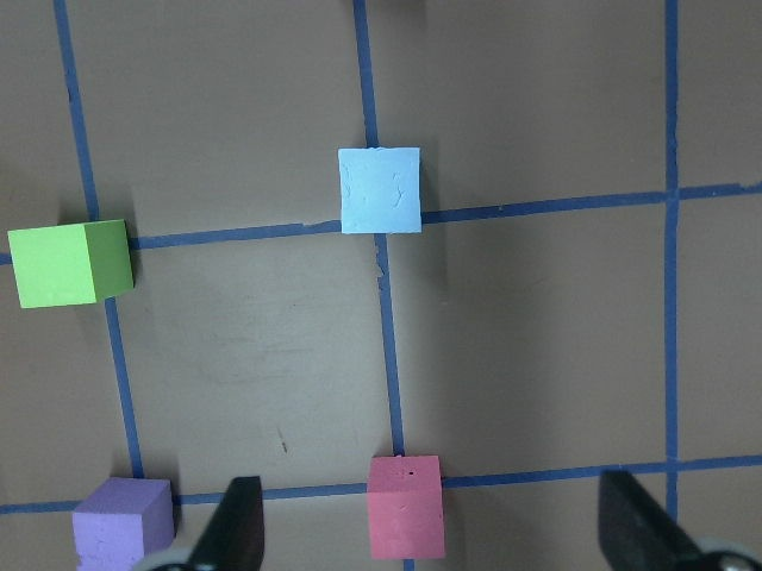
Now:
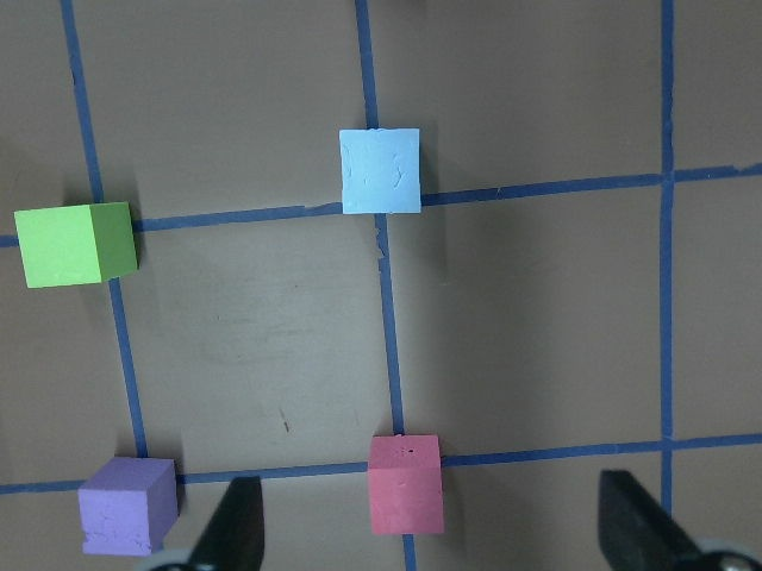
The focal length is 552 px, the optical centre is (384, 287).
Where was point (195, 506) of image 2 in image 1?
[192, 526]
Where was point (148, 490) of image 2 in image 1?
[143, 513]
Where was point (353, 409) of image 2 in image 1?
[352, 430]
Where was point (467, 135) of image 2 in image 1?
[468, 152]
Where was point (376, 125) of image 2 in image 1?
[376, 143]
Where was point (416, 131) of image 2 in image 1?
[416, 150]
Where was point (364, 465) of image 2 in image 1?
[364, 487]
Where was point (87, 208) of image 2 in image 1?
[82, 227]
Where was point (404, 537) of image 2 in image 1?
[404, 562]
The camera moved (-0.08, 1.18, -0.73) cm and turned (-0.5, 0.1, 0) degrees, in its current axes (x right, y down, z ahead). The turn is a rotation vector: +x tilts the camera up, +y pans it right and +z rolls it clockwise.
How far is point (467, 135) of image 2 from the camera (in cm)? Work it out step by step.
Match in image 1: (468, 152)
Lens distortion: small
Without the rotation = (468, 152) rotated by (0.5, -0.1, 0) degrees = (467, 147)
Shift in y = 147 − 135 = 12 px
Pixels from centre = 147 − 287 = -140 px
Depth = (focal length × move down − pixels from centre × move ahead) / shift = (552 × 1.18 − (-140) × (-0.73)) / 12 = (651.36 − 102.2) / 12 = 549.16 / 12 = 45.8 cm
